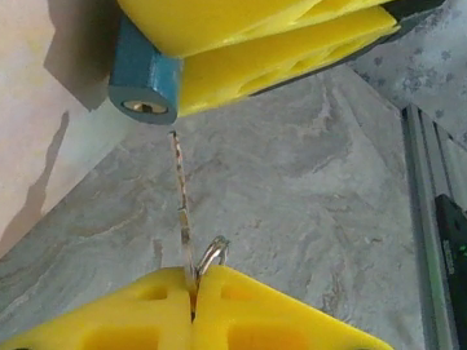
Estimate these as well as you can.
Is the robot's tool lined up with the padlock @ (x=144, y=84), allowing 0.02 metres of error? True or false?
false
